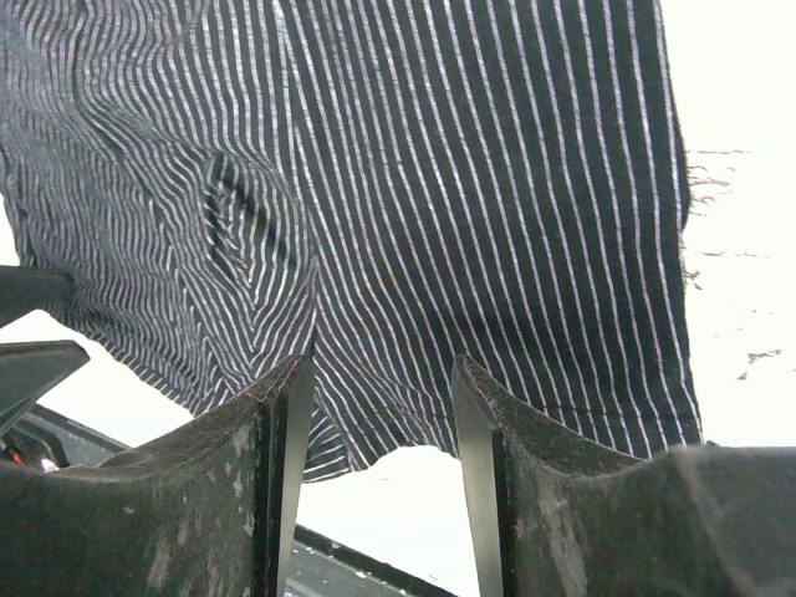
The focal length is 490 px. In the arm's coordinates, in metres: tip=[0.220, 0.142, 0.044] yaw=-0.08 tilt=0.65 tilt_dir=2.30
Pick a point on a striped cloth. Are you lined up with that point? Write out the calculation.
Striped cloth: at (386, 189)
Going straight down, the gripper lands at: (429, 322)
Offset right in the picture: about -0.015 m
Offset up in the picture: about 0.047 m
Picture right, in the arm's axes = (cos(yaw), sin(yaw)) = (cos(-0.08), sin(-0.08)) = (0.997, -0.080)
Picture up, in the arm's axes = (-sin(yaw), cos(yaw)) = (0.080, 0.997)
Move = offset right * picture right + offset up * picture up = -0.015 * (0.997, -0.080) + 0.047 * (0.080, 0.997) = (-0.011, 0.048) m
Goal = tip + move = (0.220, 0.142) + (-0.011, 0.048) = (0.209, 0.190) m
Length of the move = sqrt((-0.011)^2 + 0.048^2) = 0.049 m
Lined up (within 0.02 m)? 0.049 >= 0.02, so no
